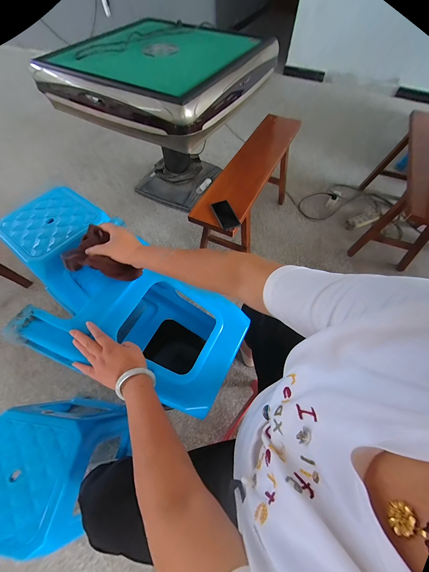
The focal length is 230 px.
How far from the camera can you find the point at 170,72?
1.280m

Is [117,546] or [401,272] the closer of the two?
[117,546]

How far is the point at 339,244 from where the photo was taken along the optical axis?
141.4 centimetres

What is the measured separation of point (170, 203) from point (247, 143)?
66.6cm

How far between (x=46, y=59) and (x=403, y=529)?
1.868 meters

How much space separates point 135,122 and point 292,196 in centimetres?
115.1

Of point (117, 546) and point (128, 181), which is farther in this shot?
point (128, 181)

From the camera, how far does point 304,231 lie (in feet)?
4.978

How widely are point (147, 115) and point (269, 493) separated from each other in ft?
4.055

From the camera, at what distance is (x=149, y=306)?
862mm

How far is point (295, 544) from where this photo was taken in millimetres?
187

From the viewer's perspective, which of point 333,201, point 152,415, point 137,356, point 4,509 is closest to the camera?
point 152,415

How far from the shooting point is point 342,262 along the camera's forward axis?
1421 mm

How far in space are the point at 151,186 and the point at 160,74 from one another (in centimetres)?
63.8

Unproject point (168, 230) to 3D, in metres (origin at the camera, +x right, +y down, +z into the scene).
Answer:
(-0.310, -0.371, 1.529)

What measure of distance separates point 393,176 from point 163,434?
1.859m

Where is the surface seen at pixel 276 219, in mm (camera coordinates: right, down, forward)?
(437, -463, 1589)

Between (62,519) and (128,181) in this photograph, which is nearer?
(62,519)

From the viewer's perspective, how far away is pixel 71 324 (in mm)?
500

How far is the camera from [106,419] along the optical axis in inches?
26.78

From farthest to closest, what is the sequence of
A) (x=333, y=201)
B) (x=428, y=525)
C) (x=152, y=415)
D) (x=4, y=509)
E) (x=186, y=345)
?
(x=333, y=201) > (x=186, y=345) > (x=4, y=509) > (x=152, y=415) > (x=428, y=525)

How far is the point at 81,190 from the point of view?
5.680 ft

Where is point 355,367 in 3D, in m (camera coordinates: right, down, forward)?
(0.139, 0.080, 0.224)
